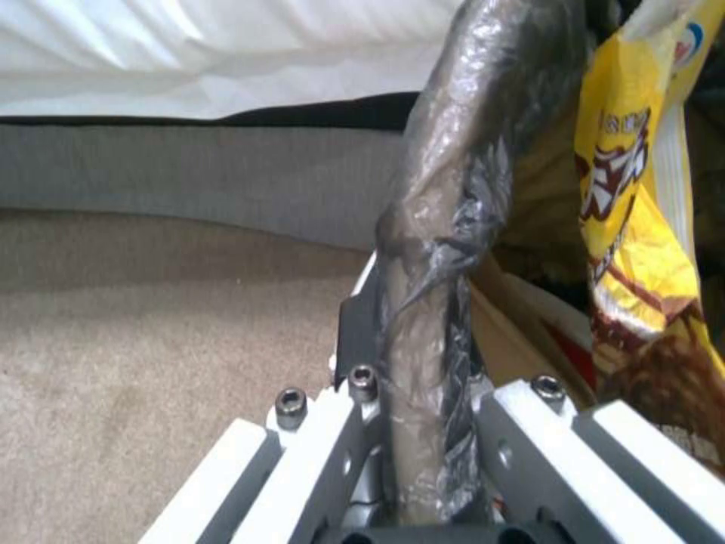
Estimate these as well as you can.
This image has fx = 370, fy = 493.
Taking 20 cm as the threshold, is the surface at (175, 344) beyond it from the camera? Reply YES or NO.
YES

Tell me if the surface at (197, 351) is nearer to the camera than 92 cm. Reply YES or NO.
YES

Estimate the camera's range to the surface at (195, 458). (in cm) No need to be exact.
Approx. 42 cm

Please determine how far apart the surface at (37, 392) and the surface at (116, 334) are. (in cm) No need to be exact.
Approx. 9 cm

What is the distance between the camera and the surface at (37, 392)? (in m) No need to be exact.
Approx. 0.44 m

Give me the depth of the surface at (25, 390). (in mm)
Approx. 440 mm

